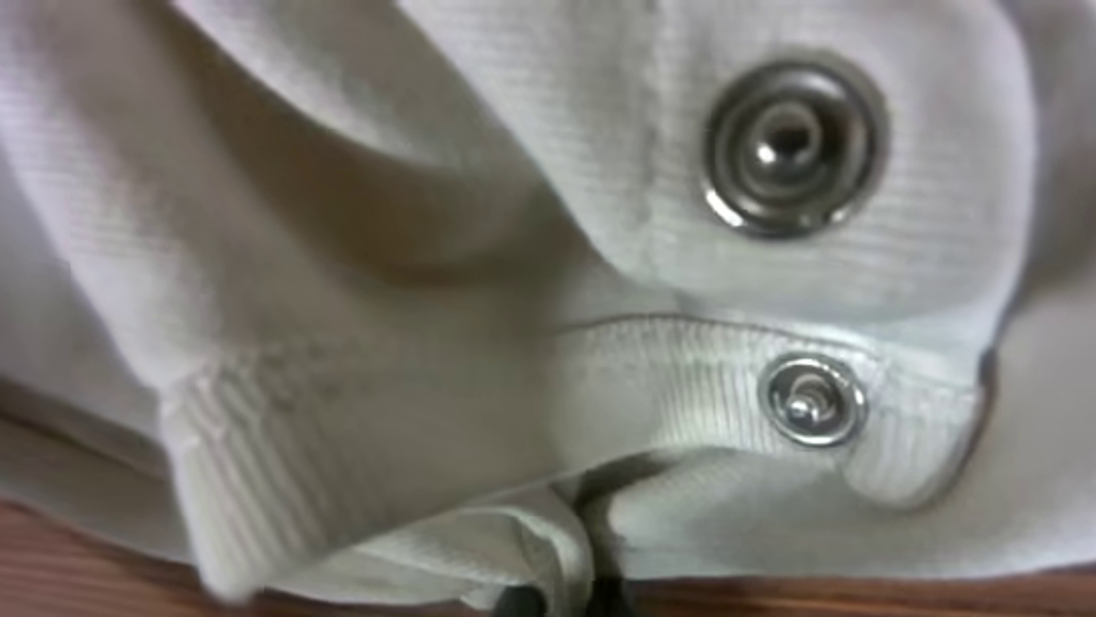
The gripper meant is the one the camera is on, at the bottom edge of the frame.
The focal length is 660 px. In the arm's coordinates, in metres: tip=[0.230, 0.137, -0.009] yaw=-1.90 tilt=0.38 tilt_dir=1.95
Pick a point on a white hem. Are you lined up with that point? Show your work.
White hem: at (546, 545)
Spot straight below the gripper: (592, 563)
Gap right in the picture ≈ -0.006 m
Gap up in the picture ≈ 0.008 m
Picture right, in the arm's axes = (cos(yaw), sin(yaw)) = (cos(-1.90), sin(-1.90)) = (-0.323, -0.946)
Picture up, in the arm's axes = (-sin(yaw), cos(yaw)) = (0.946, -0.323)
Move = gap right · picture right + gap up · picture up = -0.006 · (-0.323, -0.946) + 0.008 · (0.946, -0.323) = (0.010, 0.003) m
Goal = tip + move = (0.230, 0.137) + (0.010, 0.003) = (0.240, 0.140) m
Distance to move = √(0.010² + 0.003²) = 0.010 m
Lined up (within 0.02 m)? 0.010 < 0.02, so yes
